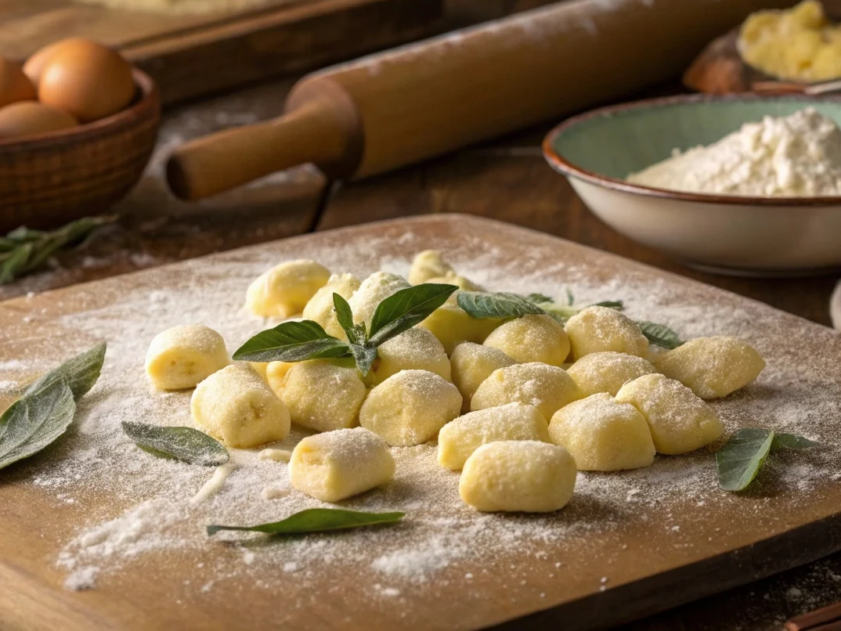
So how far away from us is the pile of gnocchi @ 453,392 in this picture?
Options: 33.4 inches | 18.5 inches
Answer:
33.4 inches
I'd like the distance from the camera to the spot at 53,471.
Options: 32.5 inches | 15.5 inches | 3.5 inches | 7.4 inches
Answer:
32.5 inches
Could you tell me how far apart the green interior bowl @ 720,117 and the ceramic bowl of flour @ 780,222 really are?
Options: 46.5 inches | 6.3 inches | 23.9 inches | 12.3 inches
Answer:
6.3 inches
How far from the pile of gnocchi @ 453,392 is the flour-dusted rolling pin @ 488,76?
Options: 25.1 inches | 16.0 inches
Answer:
16.0 inches
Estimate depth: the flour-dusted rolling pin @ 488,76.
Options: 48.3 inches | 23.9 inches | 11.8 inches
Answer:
48.3 inches
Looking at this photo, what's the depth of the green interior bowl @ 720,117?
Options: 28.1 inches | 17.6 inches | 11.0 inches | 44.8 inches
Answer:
44.8 inches
